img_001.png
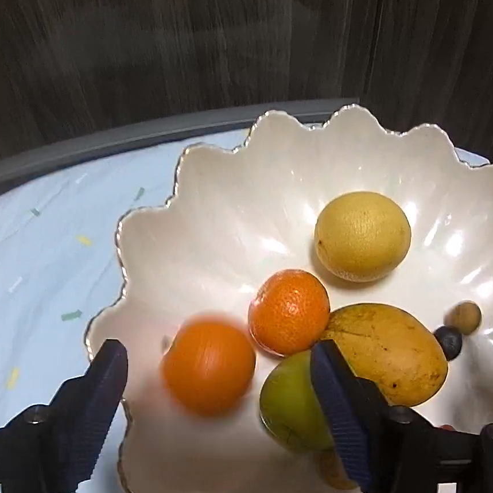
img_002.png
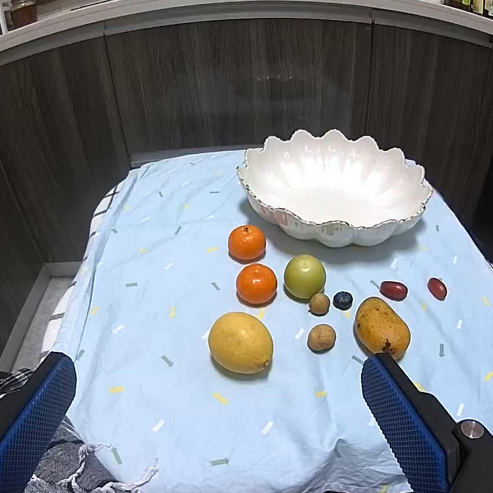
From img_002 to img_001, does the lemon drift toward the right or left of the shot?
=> right
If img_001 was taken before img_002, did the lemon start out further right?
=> yes
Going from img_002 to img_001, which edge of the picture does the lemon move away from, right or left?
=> left
